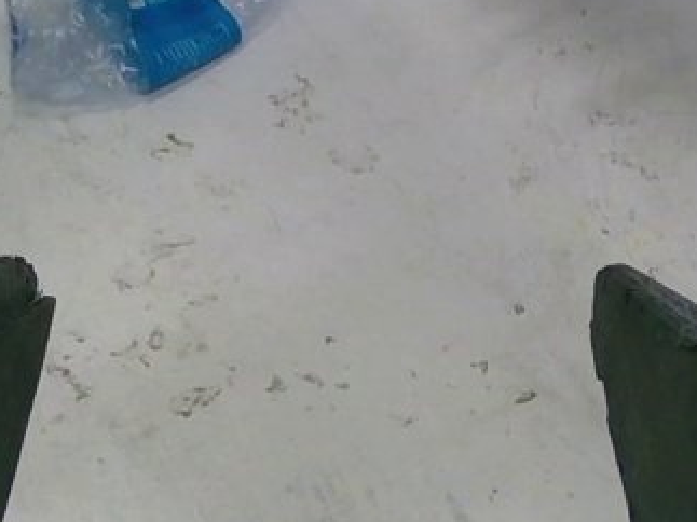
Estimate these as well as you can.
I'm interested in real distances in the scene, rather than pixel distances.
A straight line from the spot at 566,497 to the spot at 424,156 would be 18.3 centimeters long.
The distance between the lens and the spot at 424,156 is 48.9 centimeters.
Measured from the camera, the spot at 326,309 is 43.5 centimeters away.
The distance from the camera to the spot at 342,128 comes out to 48.9 centimeters.
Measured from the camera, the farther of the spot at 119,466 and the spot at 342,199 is the spot at 342,199.
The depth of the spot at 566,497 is 41.0 centimeters.
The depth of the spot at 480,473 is 40.8 centimeters.
